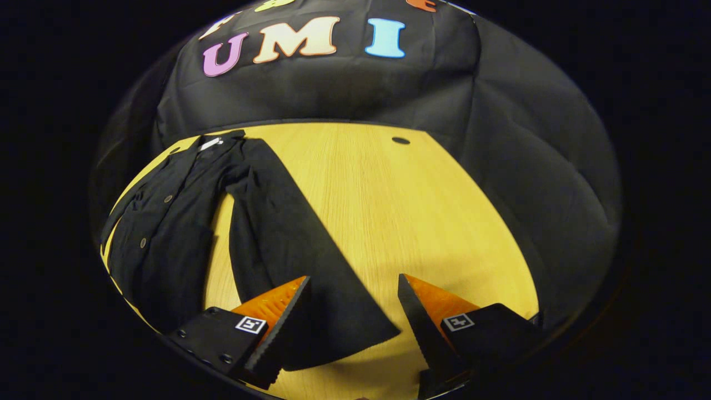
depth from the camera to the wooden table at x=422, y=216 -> 251 millimeters
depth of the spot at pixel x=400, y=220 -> 243 millimeters
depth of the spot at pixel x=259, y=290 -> 152 millimeters
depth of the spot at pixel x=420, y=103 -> 622 millimeters
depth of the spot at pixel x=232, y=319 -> 63 millimeters
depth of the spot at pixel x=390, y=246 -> 211 millimeters
